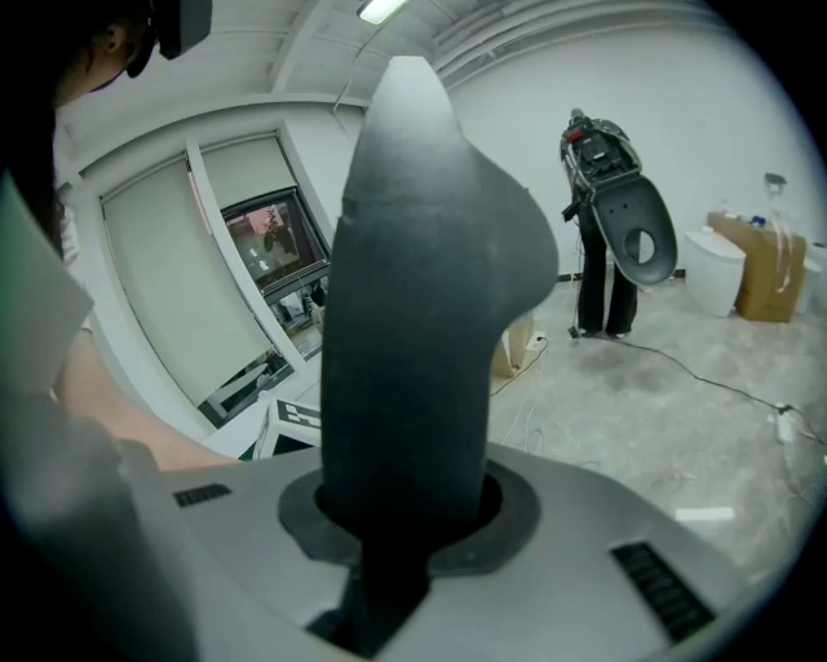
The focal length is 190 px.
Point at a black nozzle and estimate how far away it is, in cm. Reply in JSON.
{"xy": [414, 338], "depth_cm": 5.4}
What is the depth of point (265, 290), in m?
1.333
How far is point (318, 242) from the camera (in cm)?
159.2
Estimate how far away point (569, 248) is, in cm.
161.7
